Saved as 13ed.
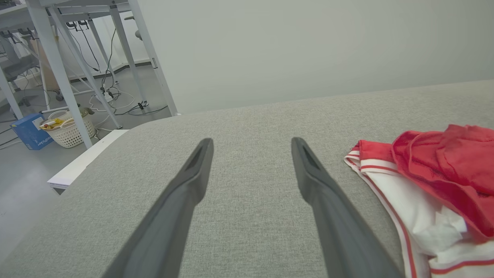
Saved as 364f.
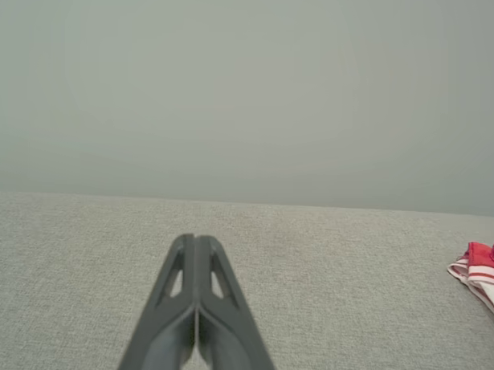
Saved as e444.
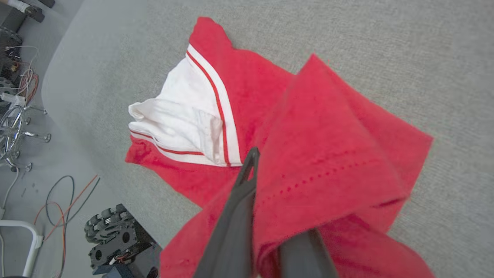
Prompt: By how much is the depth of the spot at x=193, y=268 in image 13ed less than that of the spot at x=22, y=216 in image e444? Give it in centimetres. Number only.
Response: 100.2

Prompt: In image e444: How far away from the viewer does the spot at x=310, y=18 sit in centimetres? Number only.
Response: 20.8

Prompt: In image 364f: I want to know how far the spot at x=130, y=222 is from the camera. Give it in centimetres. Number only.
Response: 41.5

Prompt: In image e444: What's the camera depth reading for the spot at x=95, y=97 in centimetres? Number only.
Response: 35.5

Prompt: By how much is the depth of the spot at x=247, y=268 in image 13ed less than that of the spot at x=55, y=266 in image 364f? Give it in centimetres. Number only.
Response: 14.4

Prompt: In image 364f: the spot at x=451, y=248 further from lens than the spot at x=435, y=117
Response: no

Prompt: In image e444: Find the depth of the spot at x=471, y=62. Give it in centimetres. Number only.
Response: 14.7

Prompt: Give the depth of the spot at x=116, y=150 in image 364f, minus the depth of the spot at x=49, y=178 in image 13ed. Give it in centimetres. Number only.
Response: -28.7

